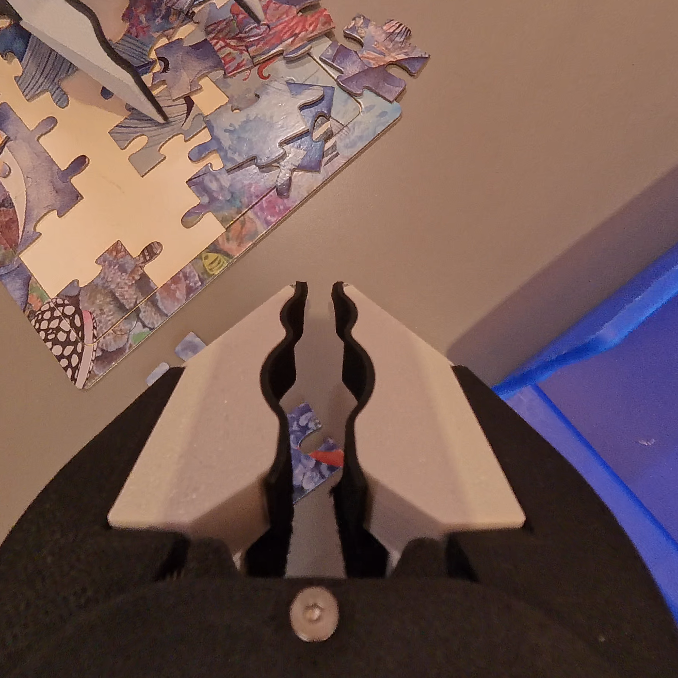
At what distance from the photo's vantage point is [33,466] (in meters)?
0.199

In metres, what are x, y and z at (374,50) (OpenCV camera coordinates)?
(0.017, -0.151, 0.214)

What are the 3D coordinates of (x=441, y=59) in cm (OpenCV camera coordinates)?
(5.2, -14.3, 21.2)

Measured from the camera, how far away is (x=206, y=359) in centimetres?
9.5

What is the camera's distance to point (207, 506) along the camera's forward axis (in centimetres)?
6.5

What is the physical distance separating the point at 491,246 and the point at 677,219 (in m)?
0.083

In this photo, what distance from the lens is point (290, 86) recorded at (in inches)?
8.47

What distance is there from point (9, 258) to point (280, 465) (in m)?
0.227

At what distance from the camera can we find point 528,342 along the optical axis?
0.633ft

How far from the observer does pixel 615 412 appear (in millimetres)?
185

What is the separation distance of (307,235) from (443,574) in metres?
0.171

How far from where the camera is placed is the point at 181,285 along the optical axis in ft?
0.674

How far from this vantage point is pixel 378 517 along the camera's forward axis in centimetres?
7.3

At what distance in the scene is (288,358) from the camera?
0.341 ft

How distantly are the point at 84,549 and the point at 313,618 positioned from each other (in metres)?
0.034

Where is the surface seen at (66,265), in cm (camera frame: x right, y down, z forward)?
(-14.4, -3.8, 21.0)
